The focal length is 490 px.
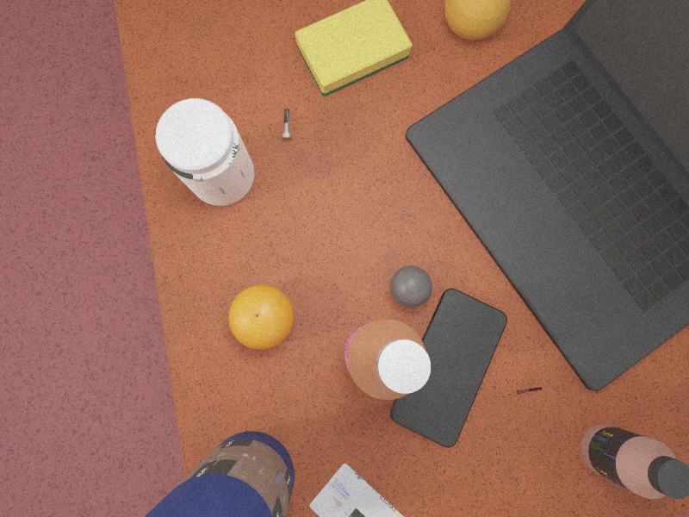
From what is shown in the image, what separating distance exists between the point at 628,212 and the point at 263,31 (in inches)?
17.65

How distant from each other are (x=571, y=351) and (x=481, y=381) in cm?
9.7

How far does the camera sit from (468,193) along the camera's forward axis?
52.6cm

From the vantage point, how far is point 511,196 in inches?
20.72

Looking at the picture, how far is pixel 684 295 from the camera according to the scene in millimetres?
513

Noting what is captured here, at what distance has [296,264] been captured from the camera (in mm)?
522

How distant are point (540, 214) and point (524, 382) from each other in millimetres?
176

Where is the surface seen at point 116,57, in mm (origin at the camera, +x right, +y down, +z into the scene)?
(-638, -564, 1384)

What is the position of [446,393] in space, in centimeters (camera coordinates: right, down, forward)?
(10.3, 13.6, 49.7)

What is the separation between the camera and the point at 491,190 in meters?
0.527

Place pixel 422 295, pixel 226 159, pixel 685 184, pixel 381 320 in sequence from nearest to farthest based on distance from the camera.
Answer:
pixel 381 320 → pixel 226 159 → pixel 422 295 → pixel 685 184

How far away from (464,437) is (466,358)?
7.9 cm

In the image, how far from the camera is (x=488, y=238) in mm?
519

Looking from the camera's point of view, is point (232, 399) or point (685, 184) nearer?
point (232, 399)

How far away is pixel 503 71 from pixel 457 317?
27.8 centimetres

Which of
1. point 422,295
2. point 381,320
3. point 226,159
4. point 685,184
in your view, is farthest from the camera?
point 685,184

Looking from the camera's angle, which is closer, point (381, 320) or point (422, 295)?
point (381, 320)

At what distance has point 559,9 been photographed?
0.575 metres

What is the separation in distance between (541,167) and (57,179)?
126.9 centimetres

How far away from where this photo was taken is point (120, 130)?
1351mm

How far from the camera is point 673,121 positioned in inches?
20.03

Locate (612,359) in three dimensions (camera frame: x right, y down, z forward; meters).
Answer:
(0.273, 0.103, 0.502)

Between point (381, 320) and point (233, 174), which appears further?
point (233, 174)
